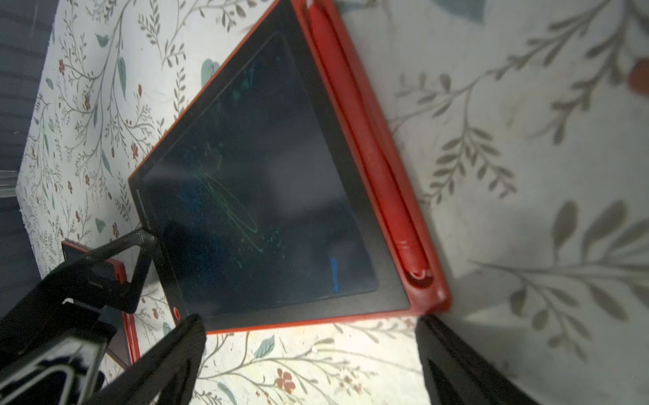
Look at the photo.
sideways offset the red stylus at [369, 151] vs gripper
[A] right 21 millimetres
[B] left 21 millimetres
[A] right 21 millimetres
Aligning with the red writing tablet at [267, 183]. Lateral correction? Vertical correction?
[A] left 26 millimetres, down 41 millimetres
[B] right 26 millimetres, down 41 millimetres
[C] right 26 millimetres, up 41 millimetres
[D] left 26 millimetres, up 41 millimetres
[D] left 26 millimetres, up 41 millimetres
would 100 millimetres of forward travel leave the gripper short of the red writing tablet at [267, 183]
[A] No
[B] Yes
[A] No
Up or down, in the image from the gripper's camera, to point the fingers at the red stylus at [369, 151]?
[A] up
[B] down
[A] up
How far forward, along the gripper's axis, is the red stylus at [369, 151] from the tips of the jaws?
27 millimetres
